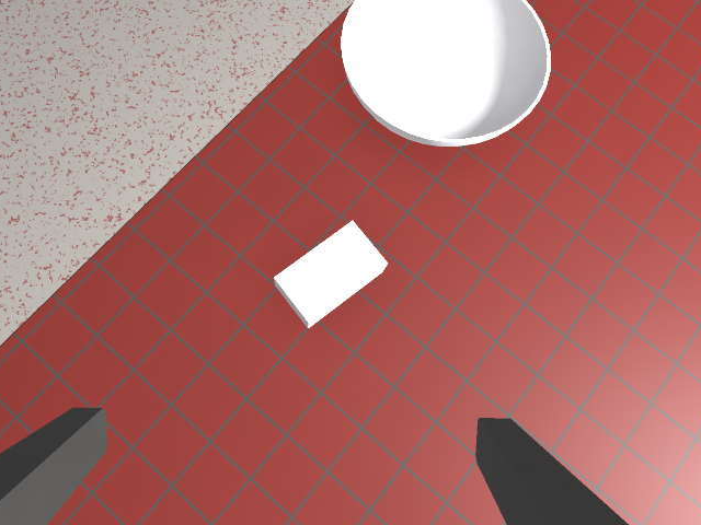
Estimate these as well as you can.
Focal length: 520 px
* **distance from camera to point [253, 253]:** 441mm
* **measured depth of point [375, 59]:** 492mm
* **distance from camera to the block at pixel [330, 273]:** 413mm
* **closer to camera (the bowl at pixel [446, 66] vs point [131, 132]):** the bowl at pixel [446, 66]
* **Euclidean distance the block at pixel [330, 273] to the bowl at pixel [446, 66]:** 241mm
